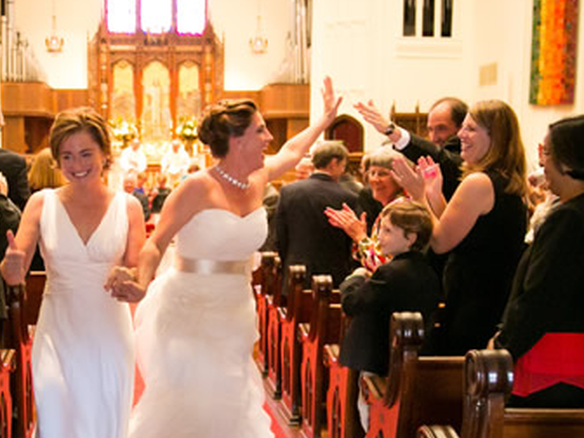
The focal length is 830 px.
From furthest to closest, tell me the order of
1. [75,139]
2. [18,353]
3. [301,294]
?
[301,294] > [18,353] > [75,139]

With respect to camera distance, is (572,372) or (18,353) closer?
(572,372)

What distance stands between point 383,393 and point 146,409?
959 mm

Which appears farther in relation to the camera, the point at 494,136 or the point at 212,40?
the point at 212,40

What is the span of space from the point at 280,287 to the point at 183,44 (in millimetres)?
15390

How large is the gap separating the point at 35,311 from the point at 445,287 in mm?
2808

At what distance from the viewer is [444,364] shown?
2958mm

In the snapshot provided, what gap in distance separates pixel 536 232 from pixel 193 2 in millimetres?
19087

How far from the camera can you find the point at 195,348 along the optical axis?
3.33 metres

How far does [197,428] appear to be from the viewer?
11.0ft

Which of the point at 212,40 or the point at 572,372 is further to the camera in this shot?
the point at 212,40

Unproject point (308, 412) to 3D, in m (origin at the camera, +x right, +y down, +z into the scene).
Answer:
(0.09, 1.11, 4.78)

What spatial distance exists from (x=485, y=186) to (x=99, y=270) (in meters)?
1.53

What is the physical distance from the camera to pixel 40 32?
1993 cm

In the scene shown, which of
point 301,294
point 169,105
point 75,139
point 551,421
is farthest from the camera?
point 169,105

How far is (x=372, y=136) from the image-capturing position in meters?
16.4

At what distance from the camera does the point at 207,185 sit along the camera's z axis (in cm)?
331

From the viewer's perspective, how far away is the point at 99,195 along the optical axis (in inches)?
131

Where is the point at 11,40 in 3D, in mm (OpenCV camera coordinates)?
(-6246, -3967, 18228)

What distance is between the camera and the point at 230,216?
3297 mm

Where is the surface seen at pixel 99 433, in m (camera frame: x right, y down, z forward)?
(-0.76, 0.84, 3.21)

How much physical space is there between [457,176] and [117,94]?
16.4 m

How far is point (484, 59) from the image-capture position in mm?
16170
